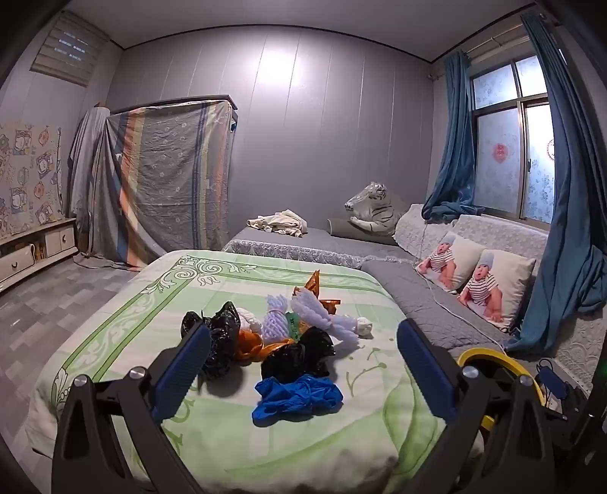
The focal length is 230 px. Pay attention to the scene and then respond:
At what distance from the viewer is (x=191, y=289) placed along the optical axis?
529 millimetres

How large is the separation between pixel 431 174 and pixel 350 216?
119.0 centimetres

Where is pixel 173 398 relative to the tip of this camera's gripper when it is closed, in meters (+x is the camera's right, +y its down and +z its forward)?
(-0.048, 0.017, -0.065)

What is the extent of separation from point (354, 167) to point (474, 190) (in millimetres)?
1296

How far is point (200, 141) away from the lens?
1.719 m

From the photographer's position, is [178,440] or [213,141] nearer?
[178,440]

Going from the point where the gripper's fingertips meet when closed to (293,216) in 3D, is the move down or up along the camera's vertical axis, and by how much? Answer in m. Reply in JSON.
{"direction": "up", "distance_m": 0.419}

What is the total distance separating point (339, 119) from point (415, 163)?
3.353 ft

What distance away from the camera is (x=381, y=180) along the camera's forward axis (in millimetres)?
2415

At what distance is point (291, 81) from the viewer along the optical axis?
205.0cm

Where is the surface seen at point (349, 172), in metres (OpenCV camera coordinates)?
(0.493, -0.927, 2.376)

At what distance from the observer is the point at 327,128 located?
2.233 m

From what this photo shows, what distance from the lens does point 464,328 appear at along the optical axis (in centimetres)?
73.9

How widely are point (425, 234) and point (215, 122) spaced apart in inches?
81.80

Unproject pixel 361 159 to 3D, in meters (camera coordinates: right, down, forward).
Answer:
(0.632, -1.088, 2.341)

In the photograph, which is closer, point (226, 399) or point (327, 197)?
point (226, 399)

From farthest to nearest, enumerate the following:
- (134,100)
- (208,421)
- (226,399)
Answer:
(134,100) → (226,399) → (208,421)

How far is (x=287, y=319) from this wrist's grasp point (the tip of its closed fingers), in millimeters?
299

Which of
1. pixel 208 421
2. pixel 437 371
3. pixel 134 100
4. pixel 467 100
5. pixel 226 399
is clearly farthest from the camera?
pixel 134 100

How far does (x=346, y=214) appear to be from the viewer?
2.486 meters

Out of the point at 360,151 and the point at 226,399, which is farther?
the point at 360,151

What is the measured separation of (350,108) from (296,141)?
0.735 metres

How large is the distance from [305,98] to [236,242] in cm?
180.2

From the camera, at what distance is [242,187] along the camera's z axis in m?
2.357

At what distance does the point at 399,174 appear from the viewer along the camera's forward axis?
240.8 cm

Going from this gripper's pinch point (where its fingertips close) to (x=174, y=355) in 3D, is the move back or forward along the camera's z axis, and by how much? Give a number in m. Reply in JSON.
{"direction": "back", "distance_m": 0.055}

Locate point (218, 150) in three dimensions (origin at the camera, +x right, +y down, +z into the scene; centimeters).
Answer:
(-74.9, -94.6, 179.9)
